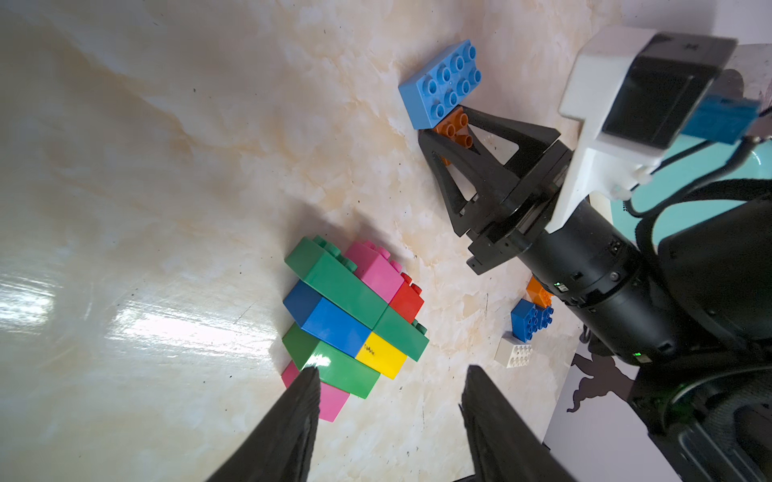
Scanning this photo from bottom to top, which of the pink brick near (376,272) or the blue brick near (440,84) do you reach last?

The blue brick

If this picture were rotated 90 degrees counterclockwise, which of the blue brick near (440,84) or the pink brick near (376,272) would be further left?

The blue brick

